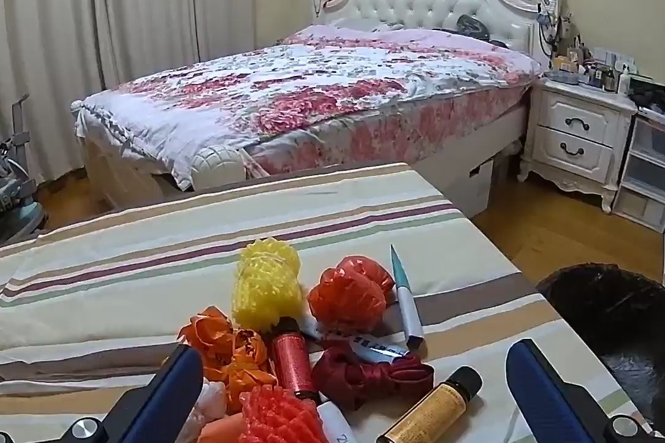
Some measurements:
- Am I right that the orange bag @ (349, 301) is wider than 7 cm?
A) Yes
B) No
- B)
- Judging from the image, how far is the orange bag @ (349, 301) from the dark red ribbon @ (349, 381)?
A) 9 cm
B) 5 cm
- B)
- Which has the larger depth value, the dark red ribbon @ (349, 381) or the striped bedspread @ (36, 334)?
A) the striped bedspread
B) the dark red ribbon
- A)
